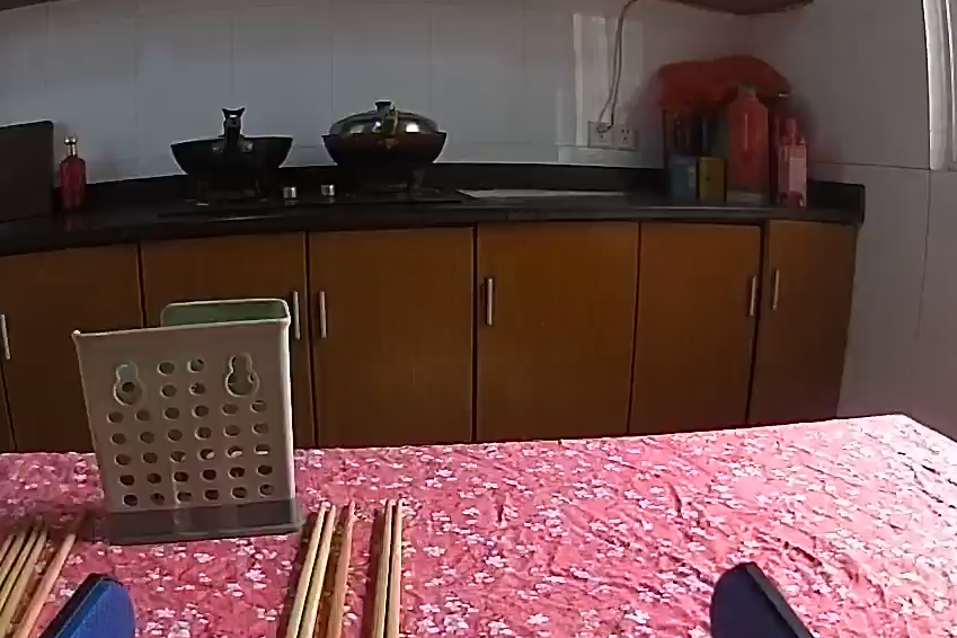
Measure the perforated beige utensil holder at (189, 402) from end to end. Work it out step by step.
Actual size ≈ 15.6 cm
Edge pixels: (179, 303), (195, 537)
Apparent size = √((195 − 179)² + (537 − 303)²) = 235 px
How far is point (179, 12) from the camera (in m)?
1.805
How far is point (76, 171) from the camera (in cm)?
180.8
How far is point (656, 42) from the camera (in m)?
2.065
